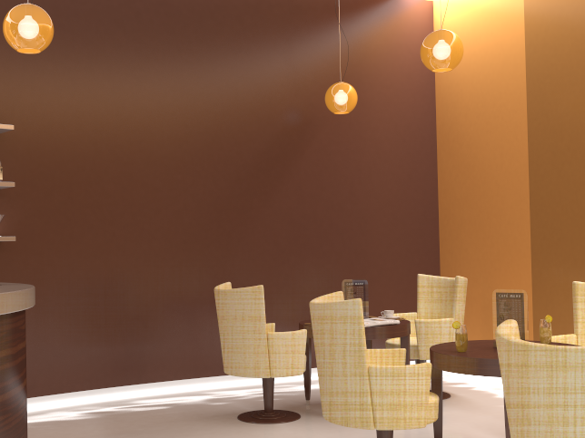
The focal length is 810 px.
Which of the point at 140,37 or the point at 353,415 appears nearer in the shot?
the point at 353,415

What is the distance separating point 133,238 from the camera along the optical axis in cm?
704

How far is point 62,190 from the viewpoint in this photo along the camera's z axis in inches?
262

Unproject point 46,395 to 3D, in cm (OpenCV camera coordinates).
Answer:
(-205, 148, 661)

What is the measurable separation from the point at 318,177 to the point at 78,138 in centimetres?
238

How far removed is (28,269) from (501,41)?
15.0 feet

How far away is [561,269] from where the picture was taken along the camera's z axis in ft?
21.5

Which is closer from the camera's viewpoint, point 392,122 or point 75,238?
point 75,238

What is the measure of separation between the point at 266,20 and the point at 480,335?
3625 millimetres

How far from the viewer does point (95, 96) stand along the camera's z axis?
22.6 feet

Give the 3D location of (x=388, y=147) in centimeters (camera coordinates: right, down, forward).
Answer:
(96, -72, 822)

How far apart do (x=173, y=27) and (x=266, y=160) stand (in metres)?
1.50

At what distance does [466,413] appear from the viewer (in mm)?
6099

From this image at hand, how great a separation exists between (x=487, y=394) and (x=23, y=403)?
13.8 feet

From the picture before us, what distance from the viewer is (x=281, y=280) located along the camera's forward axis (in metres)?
7.72

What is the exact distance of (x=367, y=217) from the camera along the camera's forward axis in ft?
26.6

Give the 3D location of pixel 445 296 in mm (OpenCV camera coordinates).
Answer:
(1329, 673, 7087)

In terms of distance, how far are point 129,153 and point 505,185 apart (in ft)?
11.0

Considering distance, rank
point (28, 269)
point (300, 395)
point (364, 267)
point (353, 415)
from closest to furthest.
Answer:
point (353, 415) → point (28, 269) → point (300, 395) → point (364, 267)

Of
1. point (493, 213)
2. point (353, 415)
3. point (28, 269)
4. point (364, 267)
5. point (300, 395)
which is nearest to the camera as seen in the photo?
point (353, 415)

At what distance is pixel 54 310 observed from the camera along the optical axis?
6583 mm

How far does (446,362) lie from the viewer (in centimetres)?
442

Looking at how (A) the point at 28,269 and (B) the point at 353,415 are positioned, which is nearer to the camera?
(B) the point at 353,415
